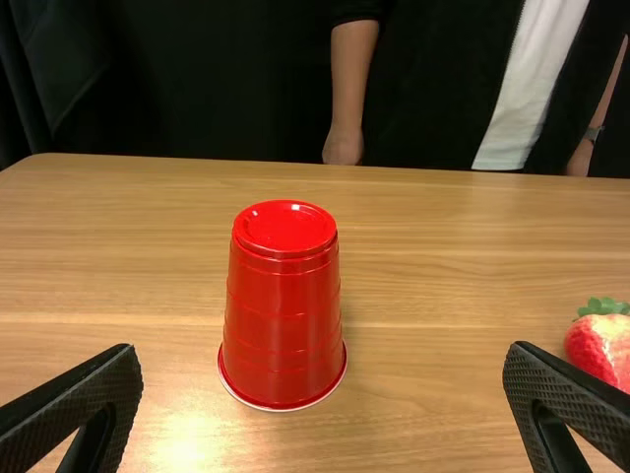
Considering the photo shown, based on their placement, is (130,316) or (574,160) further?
(574,160)

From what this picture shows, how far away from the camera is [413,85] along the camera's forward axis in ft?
2.03

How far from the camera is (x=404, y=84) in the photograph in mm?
624

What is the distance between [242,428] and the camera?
0.24 m

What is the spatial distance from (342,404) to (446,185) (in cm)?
41.0

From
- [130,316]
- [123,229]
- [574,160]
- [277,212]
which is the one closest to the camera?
[277,212]

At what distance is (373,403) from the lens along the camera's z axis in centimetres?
25.8

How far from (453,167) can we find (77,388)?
0.69 metres

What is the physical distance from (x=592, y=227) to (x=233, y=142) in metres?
0.58

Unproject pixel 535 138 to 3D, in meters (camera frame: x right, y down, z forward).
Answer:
(0.384, -0.171, 0.678)

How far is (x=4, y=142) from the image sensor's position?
0.63 meters

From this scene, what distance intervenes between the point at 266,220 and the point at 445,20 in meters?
0.52

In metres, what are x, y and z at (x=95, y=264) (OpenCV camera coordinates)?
(-0.212, 0.028, 0.365)

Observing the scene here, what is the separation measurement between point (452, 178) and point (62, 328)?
21.02 inches

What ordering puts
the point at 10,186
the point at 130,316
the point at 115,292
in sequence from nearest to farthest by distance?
the point at 130,316, the point at 115,292, the point at 10,186

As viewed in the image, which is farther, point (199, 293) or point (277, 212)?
point (199, 293)

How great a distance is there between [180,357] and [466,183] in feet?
1.57

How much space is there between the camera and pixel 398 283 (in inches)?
14.55

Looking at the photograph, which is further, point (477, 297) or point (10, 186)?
point (10, 186)

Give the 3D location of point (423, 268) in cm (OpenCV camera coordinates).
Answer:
(10.7, 3.4, 39.3)

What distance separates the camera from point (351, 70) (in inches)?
24.54

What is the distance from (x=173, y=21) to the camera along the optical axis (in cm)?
60.5

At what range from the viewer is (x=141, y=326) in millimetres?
303
